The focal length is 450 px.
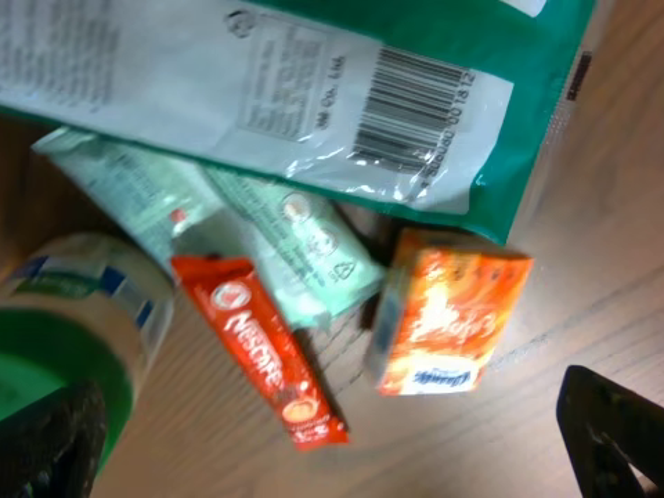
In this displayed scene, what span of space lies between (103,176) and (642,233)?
0.768 ft

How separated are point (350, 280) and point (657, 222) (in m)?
0.144

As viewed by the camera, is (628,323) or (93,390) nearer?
(93,390)

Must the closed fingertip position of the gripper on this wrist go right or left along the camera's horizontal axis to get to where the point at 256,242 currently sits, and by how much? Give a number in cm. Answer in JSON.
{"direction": "left", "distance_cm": 2.7}

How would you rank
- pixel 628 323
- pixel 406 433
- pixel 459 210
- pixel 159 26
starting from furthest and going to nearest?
pixel 406 433 > pixel 628 323 > pixel 459 210 > pixel 159 26

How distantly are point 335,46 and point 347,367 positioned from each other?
0.160 meters

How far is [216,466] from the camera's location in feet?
0.891

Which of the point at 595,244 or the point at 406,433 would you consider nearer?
the point at 595,244

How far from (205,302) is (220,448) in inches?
5.14

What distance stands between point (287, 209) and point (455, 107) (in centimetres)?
7.0

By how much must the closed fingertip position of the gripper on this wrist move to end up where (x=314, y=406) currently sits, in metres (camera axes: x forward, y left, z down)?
(0.135, 0.007, 0.046)

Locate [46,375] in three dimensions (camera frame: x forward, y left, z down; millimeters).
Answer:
(130, 85, 38)

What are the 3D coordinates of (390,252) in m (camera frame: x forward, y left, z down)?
(0.201, -0.026, 0.002)

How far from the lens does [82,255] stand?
0.175 m

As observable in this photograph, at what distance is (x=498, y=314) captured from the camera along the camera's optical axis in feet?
0.626

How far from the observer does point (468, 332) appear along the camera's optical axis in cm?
19.3

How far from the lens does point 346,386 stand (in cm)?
24.5

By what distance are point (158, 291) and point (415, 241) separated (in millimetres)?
109

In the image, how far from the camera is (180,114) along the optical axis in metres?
0.147

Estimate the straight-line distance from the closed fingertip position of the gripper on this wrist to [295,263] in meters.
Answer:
0.093

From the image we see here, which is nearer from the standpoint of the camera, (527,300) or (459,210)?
(459,210)

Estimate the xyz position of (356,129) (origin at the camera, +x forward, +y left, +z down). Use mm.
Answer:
(152, -8, -40)

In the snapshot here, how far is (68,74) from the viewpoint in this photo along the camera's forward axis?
14.0cm

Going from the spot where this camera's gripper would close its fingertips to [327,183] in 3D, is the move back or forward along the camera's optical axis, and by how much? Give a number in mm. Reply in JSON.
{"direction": "forward", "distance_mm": 64}

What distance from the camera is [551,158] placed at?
0.191 meters

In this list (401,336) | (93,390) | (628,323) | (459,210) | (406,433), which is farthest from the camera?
(406,433)

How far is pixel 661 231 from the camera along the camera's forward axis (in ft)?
0.687
